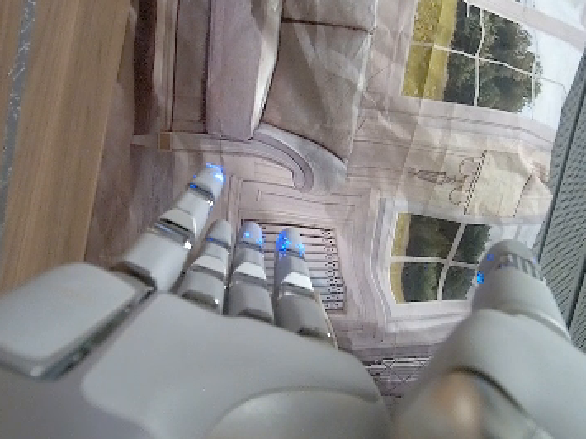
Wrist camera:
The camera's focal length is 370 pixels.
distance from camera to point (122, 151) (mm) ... 574
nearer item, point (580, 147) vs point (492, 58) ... point (492, 58)
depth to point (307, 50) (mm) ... 600
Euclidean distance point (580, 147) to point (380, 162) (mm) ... 1283
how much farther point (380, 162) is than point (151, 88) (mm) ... 85
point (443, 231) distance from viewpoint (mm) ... 694
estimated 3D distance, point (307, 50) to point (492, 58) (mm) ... 308
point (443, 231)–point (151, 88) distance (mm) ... 552
